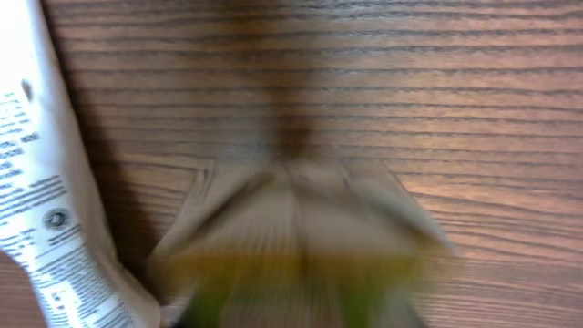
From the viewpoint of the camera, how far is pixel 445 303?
0.199m

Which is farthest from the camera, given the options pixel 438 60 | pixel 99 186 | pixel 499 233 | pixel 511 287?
pixel 511 287

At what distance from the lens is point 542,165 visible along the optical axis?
151mm

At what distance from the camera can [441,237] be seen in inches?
6.74

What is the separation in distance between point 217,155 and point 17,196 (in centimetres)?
7.4

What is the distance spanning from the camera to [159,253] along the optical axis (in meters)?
0.169

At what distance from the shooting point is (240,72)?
0.412ft

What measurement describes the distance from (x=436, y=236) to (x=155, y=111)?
0.164m

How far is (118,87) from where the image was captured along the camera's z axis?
127 millimetres

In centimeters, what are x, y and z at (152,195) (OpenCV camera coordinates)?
(-7.2, 1.6, 15.3)

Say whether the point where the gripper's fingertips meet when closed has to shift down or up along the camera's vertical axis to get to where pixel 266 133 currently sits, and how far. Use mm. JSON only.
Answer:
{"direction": "up", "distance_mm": 48}

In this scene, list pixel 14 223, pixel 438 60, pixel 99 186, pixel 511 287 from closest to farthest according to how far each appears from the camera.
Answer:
pixel 14 223, pixel 438 60, pixel 99 186, pixel 511 287

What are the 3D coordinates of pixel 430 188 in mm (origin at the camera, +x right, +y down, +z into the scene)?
(73, 12, 155)

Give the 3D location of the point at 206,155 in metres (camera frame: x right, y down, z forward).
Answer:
(-0.042, -0.005, 0.143)

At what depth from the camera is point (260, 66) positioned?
0.410 ft

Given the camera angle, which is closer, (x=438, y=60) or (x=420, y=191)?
(x=438, y=60)

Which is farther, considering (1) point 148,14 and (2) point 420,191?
(2) point 420,191

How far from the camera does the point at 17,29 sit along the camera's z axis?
0.100m

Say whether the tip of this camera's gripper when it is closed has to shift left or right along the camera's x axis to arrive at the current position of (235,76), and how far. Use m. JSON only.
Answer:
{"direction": "left", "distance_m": 0.023}

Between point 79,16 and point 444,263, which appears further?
point 444,263

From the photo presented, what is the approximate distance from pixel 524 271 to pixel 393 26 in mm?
177

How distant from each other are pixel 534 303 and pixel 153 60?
0.276 meters

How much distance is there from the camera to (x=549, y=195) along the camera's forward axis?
160 millimetres

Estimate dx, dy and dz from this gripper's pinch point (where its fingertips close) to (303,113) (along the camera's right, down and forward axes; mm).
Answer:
(6, -57, 39)

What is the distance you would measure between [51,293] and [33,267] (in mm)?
13

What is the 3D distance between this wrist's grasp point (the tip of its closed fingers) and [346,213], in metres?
0.075

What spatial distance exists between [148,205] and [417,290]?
0.173 metres
